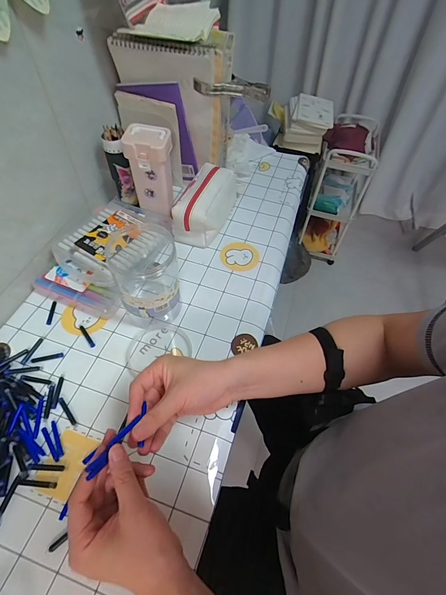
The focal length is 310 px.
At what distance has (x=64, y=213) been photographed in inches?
23.59

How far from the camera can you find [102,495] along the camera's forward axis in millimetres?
319

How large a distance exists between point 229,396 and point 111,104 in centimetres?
61.3

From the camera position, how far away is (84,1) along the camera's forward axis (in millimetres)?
508

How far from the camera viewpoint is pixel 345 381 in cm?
42.7

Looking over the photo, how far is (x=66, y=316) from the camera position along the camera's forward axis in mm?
544

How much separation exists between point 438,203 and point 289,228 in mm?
1530

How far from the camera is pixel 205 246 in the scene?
660 millimetres

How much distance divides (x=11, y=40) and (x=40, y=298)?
37.4 centimetres

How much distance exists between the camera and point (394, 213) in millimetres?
1828

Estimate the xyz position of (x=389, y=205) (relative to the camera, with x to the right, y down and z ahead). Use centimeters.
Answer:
(96.6, -53.4, 181.3)

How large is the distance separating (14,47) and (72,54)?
123 mm

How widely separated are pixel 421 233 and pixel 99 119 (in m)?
1.799

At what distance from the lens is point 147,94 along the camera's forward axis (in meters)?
0.622

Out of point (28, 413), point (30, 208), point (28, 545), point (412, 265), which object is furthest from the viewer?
point (412, 265)

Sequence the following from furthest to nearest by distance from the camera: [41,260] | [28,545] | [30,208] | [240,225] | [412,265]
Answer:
[412,265] → [240,225] → [41,260] → [30,208] → [28,545]

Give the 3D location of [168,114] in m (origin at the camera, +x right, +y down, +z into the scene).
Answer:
(-0.110, -0.371, 0.634)

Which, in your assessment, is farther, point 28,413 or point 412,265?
point 412,265

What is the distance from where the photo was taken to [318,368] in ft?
1.362

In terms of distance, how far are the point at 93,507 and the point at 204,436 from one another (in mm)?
169

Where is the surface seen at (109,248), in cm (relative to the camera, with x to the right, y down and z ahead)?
(-20.9, -8.9, 57.4)

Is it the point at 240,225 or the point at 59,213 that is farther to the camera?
the point at 240,225

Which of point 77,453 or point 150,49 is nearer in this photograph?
point 77,453
